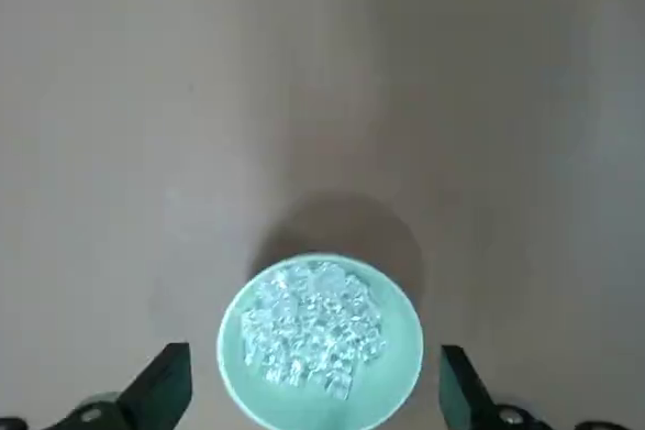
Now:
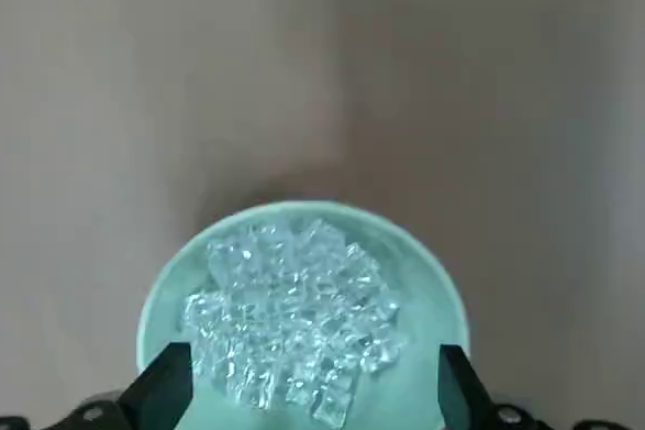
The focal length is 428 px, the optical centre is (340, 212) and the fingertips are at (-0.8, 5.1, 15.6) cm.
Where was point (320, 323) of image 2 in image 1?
[330, 329]
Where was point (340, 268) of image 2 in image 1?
[342, 292]
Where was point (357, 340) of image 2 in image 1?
[355, 340]
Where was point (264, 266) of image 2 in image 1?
[293, 292]
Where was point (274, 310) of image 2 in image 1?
[299, 320]
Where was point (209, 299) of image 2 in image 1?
[257, 314]
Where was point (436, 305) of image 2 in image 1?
[404, 318]
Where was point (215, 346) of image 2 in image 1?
[261, 345]
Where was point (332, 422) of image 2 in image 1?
[339, 395]
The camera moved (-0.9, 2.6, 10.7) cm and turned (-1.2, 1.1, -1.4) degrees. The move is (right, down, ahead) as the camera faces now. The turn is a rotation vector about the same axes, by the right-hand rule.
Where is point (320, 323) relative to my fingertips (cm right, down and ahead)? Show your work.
Match in image 1: (330, 329)
Lens distortion: small
Without the rotation = (330, 329) rotated by (1.2, -1.1, 1.4) degrees = (319, 319)
Parallax in y = 319 − 323 = -4 px, too small to triangulate
Depth ≈ 20.8 cm
Right of the camera = (x − centre x) × depth / focal length = (320 − 340) × 20.8 / 428 = -1.0 cm
Down from the camera = (y − centre y) × depth / focal length = (323 − 212) × 20.8 / 428 = 5.4 cm
From the fingertips = (right, down, depth) − fingertips = (-1.0, 5.4, 20.8) − (-0.8, 5.1, 15.6) = (-0.2, 0.3, 5.2) cm
Would closing now pinch that exact spot? no
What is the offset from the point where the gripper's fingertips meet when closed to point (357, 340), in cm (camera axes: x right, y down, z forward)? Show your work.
Match in image 1: (355, 340)
Lens distortion: small, but the shift is too small to rely on once the turn is undone
Depth ≈ 20.9 cm
Right of the camera = (x − centre x) × depth / focal length = (357 − 340) × 20.9 / 428 = 0.8 cm
Down from the camera = (y − centre y) × depth / focal length = (340 − 212) × 20.9 / 428 = 6.3 cm
From the fingertips = (right, down, depth) − fingertips = (0.8, 6.3, 20.9) − (-0.8, 5.1, 15.6) = (1.6, 1.2, 5.3) cm
Would closing now pinch that exact spot? no
